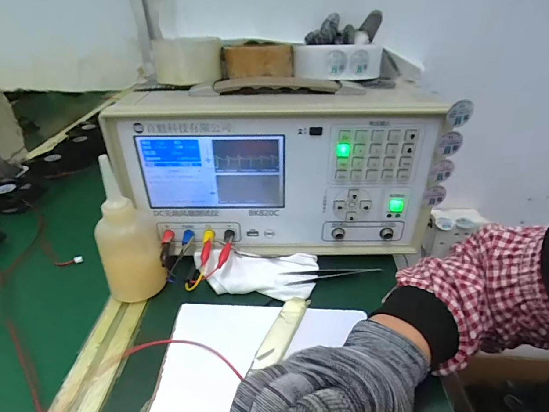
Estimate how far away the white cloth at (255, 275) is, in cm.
40.4
